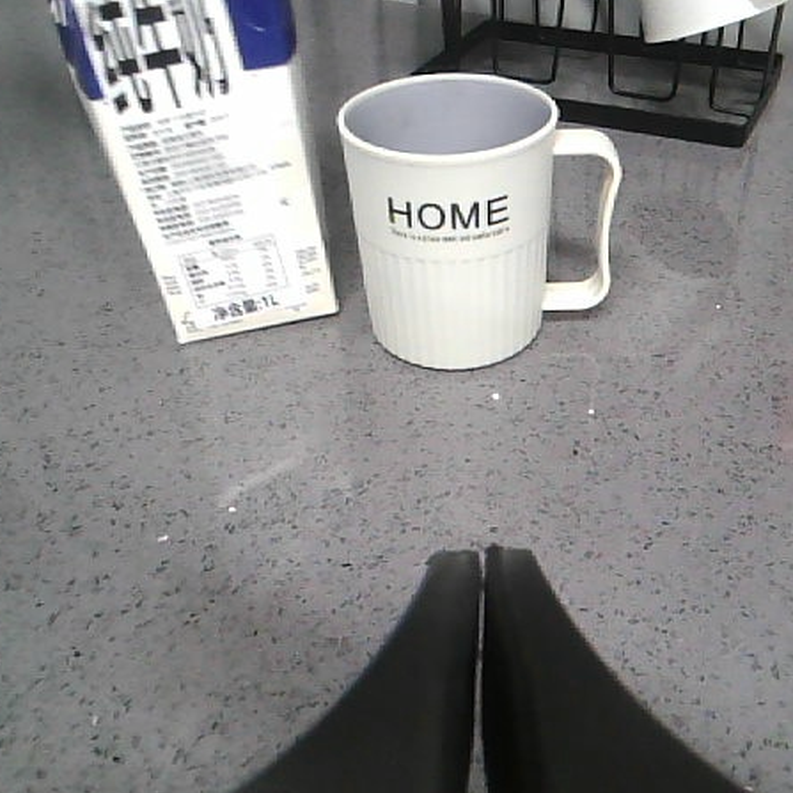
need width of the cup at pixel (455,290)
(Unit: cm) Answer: About 10.5 cm
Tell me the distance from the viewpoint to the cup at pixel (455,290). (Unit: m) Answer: About 0.340 m
